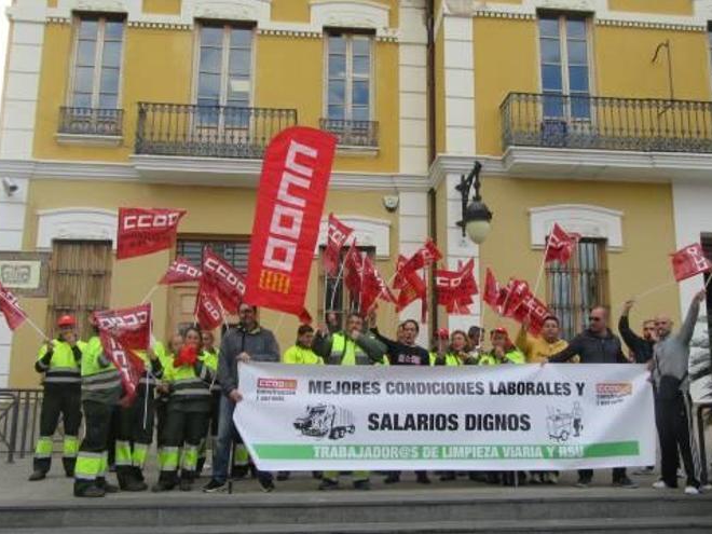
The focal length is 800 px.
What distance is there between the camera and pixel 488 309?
39.6ft

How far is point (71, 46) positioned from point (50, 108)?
1157mm

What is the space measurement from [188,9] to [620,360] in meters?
9.39

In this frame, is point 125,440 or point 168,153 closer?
point 125,440

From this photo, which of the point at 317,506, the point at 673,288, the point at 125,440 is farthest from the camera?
the point at 673,288

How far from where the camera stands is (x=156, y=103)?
13.3m

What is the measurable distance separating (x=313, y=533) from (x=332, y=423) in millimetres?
1337

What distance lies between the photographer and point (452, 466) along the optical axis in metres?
7.70

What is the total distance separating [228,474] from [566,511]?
3277mm

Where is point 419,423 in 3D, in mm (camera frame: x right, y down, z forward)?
(617, 1527, 7754)

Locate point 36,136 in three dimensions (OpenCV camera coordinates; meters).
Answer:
(-5.16, -2.11, 13.08)

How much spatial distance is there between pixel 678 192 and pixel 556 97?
99.2 inches

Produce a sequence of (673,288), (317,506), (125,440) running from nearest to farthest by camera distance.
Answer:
(317,506), (125,440), (673,288)

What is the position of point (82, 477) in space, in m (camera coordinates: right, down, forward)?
(-2.50, 1.92, 7.39)

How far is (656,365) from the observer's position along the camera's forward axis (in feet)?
26.2

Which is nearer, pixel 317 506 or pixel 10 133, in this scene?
pixel 317 506

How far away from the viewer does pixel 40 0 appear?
44.3 ft

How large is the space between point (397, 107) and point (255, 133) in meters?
2.48

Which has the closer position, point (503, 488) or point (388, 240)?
point (503, 488)

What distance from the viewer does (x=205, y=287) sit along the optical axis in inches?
342

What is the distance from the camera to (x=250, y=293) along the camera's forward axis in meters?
7.49

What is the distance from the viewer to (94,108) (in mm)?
13287

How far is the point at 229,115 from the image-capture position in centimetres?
1330
